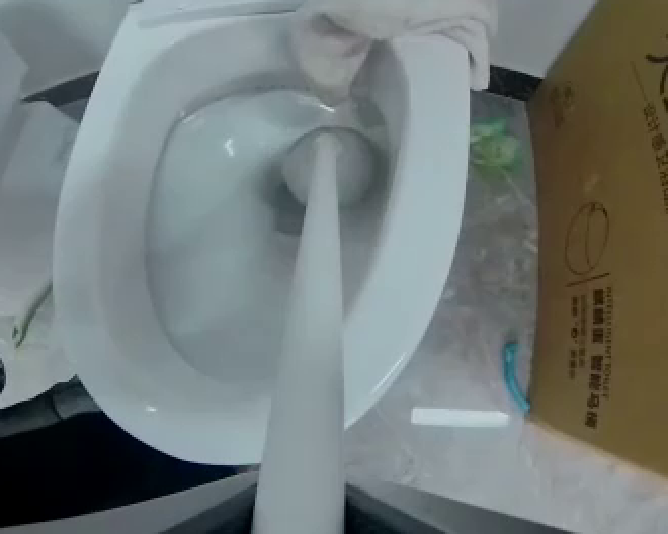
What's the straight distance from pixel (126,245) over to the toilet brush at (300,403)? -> Approximately 25.2 cm
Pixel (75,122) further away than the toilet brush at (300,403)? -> Yes
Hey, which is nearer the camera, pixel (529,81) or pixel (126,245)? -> Pixel (126,245)
